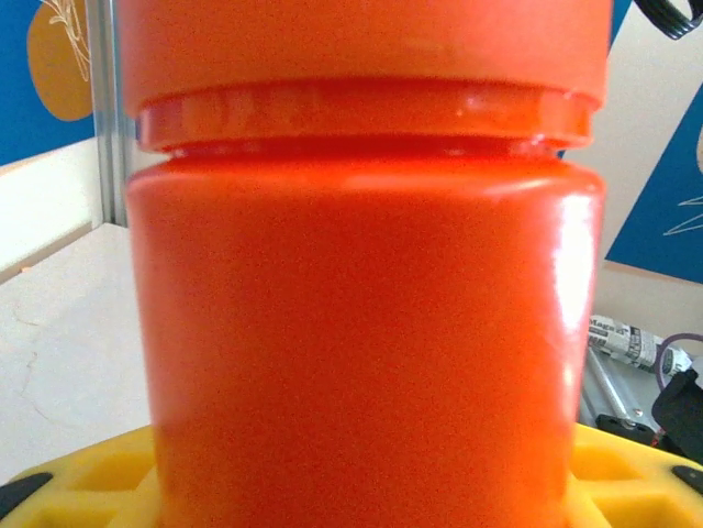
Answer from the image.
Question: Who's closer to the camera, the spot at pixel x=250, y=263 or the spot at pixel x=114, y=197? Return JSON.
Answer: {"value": "spot at pixel x=250, y=263"}

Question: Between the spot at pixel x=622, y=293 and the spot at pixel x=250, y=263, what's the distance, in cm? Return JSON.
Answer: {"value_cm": 76.4}

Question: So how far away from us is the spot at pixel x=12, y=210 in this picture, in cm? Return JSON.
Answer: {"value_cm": 52.5}

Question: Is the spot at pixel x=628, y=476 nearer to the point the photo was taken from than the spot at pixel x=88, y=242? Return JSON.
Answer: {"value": true}

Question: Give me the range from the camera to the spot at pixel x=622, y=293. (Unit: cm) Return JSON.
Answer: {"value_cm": 67.3}

